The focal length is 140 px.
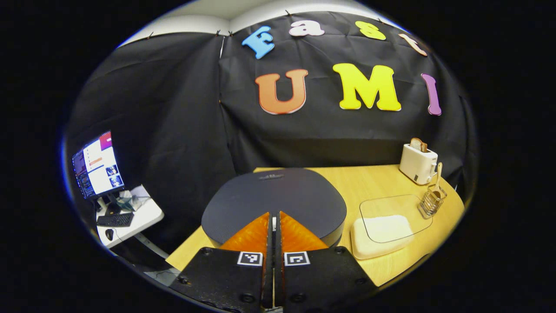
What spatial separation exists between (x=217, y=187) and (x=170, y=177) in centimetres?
33.8

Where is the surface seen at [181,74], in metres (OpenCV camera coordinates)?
(-0.592, -0.587, 0.546)

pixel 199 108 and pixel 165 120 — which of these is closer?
pixel 165 120

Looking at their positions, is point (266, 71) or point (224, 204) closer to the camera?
point (224, 204)

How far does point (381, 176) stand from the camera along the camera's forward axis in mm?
518

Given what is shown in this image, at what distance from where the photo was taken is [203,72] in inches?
25.68

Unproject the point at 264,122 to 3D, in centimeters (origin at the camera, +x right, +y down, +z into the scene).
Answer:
(-7.1, -22.2, 74.8)

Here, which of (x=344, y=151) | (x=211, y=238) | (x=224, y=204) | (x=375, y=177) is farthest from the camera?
(x=344, y=151)

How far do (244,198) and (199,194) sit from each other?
746mm

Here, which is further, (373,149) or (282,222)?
(373,149)

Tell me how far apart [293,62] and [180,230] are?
1381 mm

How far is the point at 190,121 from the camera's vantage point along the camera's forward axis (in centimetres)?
67.9

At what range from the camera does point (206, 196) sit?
80.2cm

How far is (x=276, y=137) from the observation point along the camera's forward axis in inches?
29.57

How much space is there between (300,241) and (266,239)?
27 mm

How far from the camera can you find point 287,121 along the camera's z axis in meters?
0.706

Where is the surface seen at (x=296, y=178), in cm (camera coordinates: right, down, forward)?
(3.6, 4.5, 25.8)

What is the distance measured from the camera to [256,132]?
31.02 inches

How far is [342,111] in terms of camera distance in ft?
1.930

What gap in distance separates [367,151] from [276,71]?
710 millimetres

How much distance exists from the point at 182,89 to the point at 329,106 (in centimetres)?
85.2

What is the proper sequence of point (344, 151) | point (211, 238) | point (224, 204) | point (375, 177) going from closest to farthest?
point (211, 238) < point (224, 204) < point (375, 177) < point (344, 151)

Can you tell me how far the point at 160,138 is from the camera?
21.96 inches
